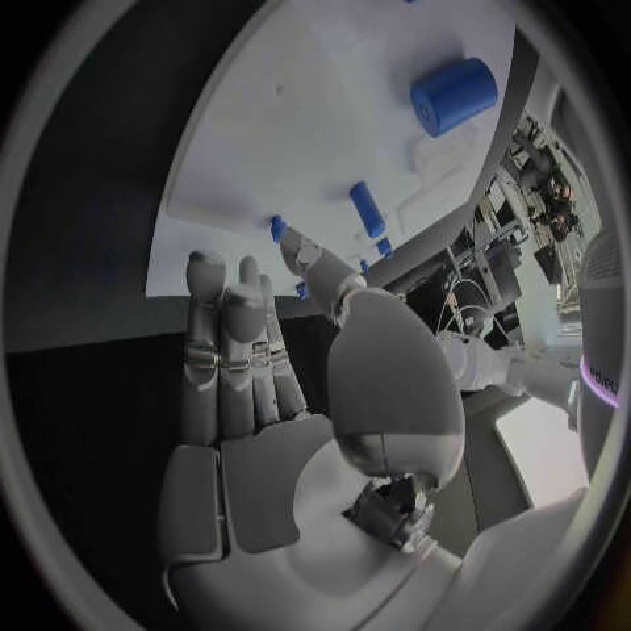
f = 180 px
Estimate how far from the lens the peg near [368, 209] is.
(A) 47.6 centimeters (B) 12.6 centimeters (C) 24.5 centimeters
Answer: (B)
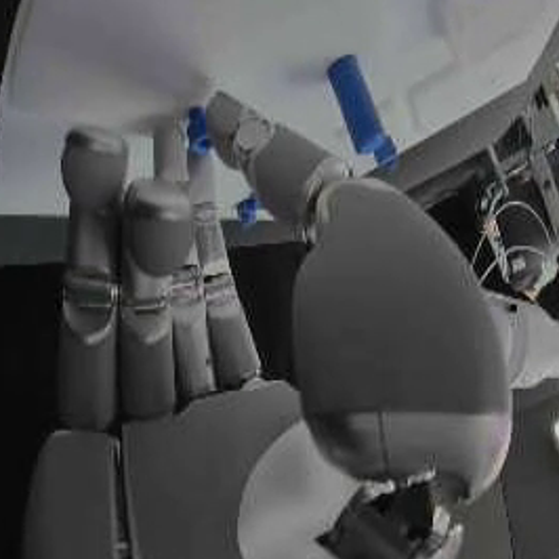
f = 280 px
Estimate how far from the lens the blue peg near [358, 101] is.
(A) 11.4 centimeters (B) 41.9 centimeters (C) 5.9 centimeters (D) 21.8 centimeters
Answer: (A)
